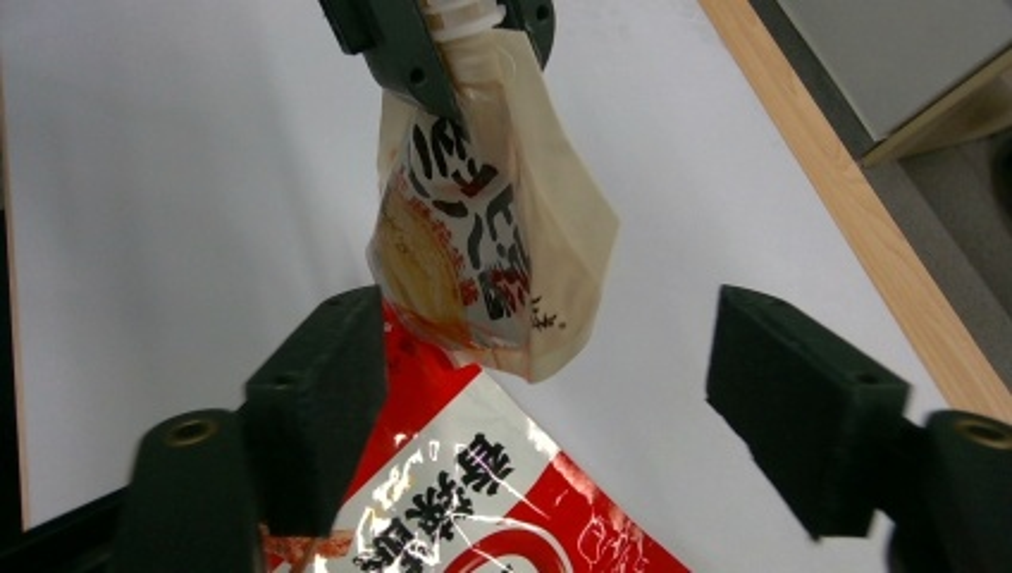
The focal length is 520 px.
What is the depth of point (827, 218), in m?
0.38
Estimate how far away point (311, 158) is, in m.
0.31
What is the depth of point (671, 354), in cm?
30.9
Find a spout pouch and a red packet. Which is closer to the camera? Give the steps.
Spout pouch: at (473, 225), depth ≈ 12.2 cm
Red packet: at (473, 500), depth ≈ 24.6 cm
Comparison: 12.2 < 24.6
Closer: spout pouch
